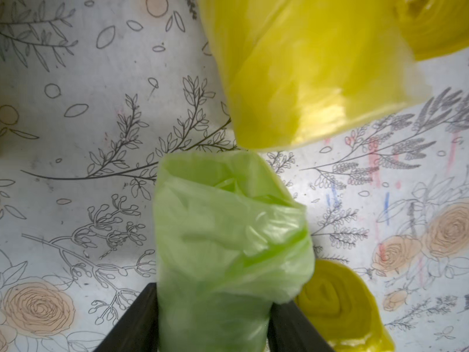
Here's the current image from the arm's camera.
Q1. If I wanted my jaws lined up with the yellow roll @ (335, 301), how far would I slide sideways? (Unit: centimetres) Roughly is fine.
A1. 6 centimetres right

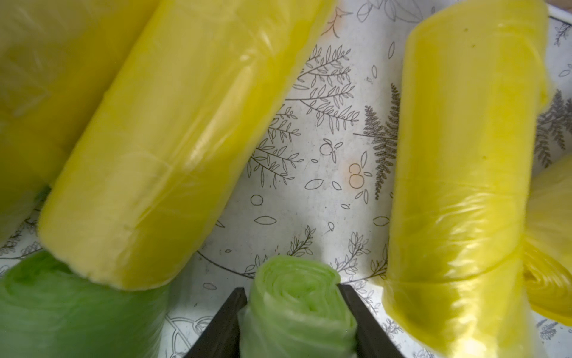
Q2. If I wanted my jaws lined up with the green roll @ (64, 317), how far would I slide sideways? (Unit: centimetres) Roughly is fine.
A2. 6 centimetres left

